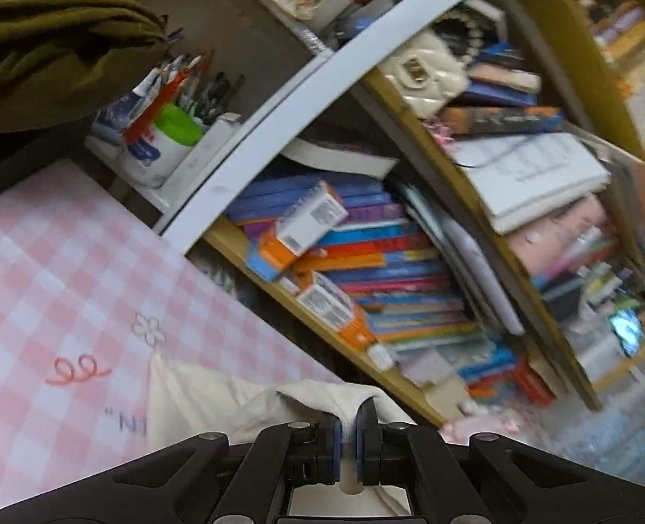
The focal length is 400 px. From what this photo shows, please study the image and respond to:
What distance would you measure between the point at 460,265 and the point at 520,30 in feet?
1.288

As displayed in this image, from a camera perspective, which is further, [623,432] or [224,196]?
[623,432]

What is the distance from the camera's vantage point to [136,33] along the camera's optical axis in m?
0.287

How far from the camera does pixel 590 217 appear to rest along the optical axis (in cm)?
50.8

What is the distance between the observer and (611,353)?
0.643 m

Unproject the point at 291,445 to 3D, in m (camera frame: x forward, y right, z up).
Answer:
(0.093, -0.008, -0.045)

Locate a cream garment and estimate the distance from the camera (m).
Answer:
[201, 396], 0.338 m

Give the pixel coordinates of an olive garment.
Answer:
(27, 38)

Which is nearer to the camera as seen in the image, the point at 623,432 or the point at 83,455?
the point at 83,455

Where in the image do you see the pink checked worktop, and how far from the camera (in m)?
(27, 288), 0.269 m

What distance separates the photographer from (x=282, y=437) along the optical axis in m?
0.093

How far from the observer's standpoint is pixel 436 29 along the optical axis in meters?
0.425

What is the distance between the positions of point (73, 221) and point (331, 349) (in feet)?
1.398

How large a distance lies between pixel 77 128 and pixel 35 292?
0.233 m

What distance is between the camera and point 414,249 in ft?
2.026

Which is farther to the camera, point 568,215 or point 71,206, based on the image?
point 568,215

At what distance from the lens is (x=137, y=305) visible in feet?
1.210

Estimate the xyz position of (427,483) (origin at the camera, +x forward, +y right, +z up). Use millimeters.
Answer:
(68, 20, -42)

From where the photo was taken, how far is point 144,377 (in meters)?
0.315

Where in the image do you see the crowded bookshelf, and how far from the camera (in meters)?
(407,271), 0.628 meters

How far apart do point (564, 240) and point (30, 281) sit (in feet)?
2.160
